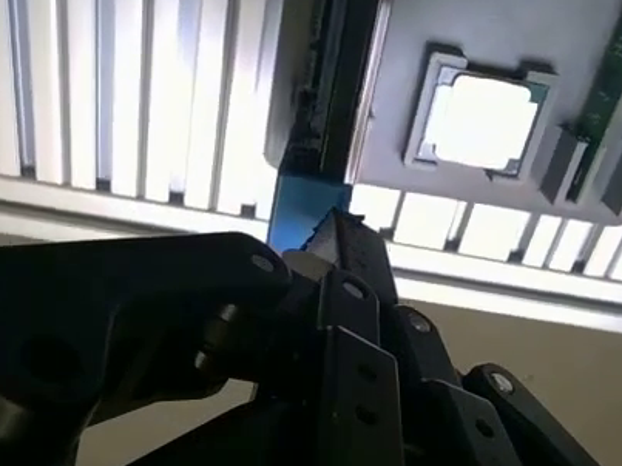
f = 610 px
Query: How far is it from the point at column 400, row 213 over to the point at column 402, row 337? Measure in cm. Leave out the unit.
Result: 23
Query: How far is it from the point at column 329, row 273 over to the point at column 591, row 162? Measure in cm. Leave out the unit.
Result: 22
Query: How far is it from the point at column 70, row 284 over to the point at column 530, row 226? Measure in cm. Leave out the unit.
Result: 31
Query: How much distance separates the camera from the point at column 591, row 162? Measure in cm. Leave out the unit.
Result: 30
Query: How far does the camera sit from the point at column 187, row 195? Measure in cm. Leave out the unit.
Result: 35
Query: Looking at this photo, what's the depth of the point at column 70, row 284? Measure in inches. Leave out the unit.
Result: 3
